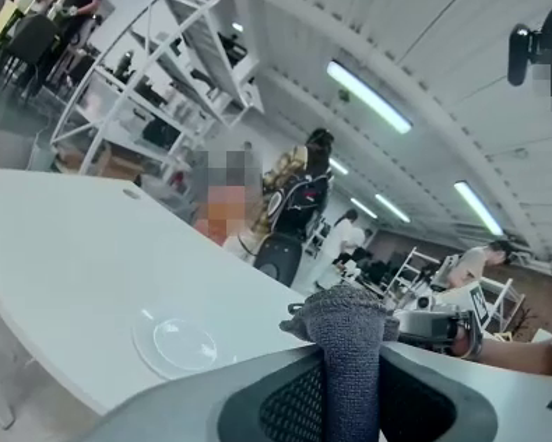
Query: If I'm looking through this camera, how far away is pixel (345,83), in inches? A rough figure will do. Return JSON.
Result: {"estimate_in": 89}
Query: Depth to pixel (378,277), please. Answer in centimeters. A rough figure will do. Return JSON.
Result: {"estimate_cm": 485}
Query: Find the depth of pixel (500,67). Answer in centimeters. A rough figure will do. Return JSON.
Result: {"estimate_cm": 90}
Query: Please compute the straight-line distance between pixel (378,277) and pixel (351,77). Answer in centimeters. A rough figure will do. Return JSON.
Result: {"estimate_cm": 455}
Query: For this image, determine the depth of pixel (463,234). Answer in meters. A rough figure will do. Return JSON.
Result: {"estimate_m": 3.55}
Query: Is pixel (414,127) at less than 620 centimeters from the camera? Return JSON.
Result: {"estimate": true}
